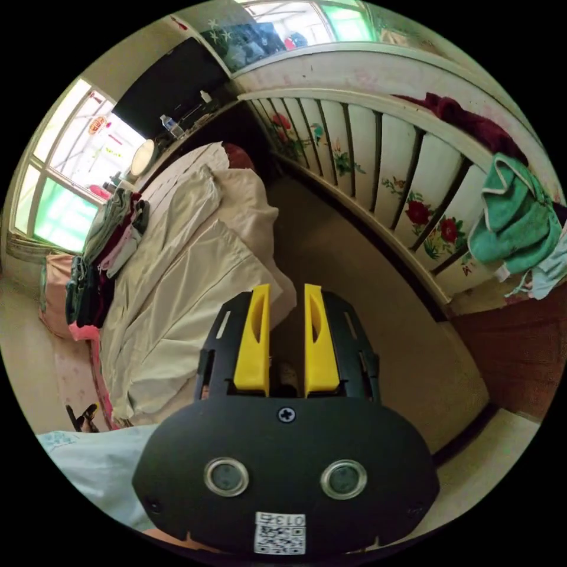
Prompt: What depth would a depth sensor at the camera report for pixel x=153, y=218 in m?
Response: Roughly 0.528 metres.

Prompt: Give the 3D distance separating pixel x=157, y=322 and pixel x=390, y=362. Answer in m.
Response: Roughly 1.088 metres.

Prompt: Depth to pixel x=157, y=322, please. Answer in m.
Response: Roughly 0.334 metres.

